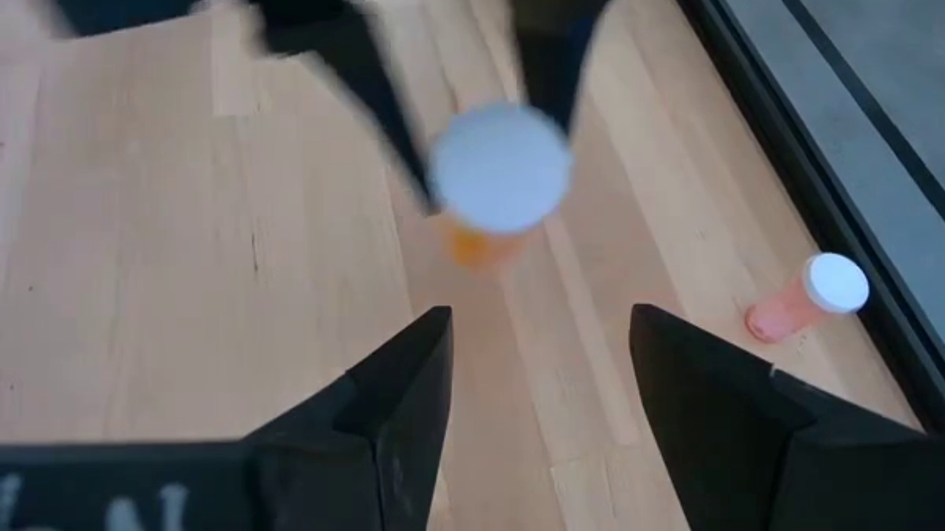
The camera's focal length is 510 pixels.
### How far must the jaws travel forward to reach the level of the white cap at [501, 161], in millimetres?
Approx. 69 millimetres

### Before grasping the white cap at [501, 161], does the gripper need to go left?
Yes

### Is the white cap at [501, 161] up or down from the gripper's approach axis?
Up

